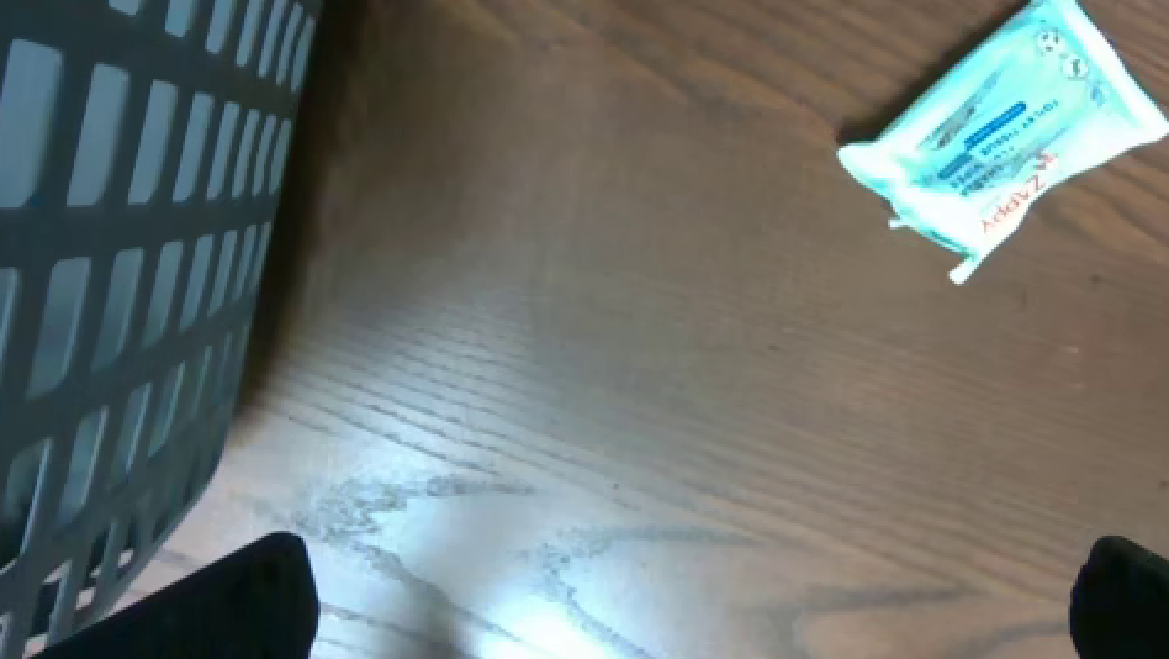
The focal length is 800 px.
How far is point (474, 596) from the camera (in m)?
0.356
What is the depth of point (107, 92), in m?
0.154
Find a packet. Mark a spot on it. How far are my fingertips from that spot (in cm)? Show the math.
Where the fingertips would meet: at (681, 582), depth ~ 9.5 cm
Packet: at (1037, 109), depth ~ 33.8 cm
Ahead = object depth - fingertip depth = 33.8 - 9.5 = 24.3 cm
Right of the fingertips ~ 14.8 cm
Down from the fingertips ~ -11.4 cm
Distance = sqrt(ahead**2 + right**2 + down**2) = sqrt(24.3**2 + 14.8**2 + (-11.4)**2) = 30.7 cm
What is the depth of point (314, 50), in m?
0.319
